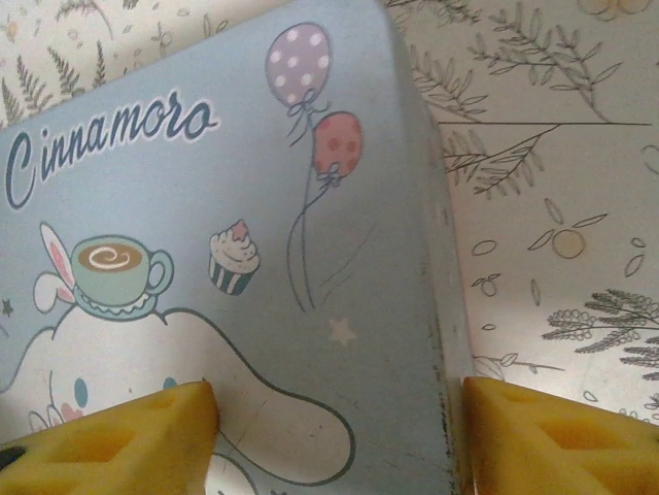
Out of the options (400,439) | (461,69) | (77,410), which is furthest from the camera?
(461,69)

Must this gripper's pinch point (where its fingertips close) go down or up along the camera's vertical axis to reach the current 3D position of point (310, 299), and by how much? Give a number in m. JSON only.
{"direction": "up", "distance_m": 0.025}

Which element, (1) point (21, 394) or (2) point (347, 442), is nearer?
(2) point (347, 442)

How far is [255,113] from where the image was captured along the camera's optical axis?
8.6cm

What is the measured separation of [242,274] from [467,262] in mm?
86

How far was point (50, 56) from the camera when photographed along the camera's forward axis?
0.769 feet

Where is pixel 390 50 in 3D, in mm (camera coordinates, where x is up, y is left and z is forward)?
(37, -11, 75)

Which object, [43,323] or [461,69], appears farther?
[461,69]

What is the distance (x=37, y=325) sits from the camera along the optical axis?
120 mm

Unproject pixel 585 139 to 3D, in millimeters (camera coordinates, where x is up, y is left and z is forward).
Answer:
(34, -81, 127)

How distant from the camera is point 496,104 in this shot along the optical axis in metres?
0.14

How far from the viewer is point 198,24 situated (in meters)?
0.19

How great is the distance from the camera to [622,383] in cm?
12.3

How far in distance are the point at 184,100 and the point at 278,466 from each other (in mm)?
86

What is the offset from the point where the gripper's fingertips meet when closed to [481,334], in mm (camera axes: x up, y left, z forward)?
(5, -51, 47)

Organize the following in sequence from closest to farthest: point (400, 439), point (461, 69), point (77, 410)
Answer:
point (400, 439) → point (77, 410) → point (461, 69)

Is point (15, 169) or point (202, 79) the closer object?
point (202, 79)

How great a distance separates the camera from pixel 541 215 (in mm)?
132

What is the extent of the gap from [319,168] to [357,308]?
2.9cm

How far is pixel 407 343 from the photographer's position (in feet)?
0.24

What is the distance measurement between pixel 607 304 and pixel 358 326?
0.308ft

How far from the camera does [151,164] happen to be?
0.10 metres

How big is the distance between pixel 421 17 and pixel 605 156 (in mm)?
81

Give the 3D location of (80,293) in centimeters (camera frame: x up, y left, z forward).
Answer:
(-1.3, 7.0, 11.2)

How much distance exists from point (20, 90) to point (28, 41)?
29 millimetres

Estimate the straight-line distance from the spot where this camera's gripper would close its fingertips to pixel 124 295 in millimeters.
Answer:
61

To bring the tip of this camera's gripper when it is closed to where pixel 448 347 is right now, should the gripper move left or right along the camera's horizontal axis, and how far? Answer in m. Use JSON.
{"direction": "right", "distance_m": 0.022}
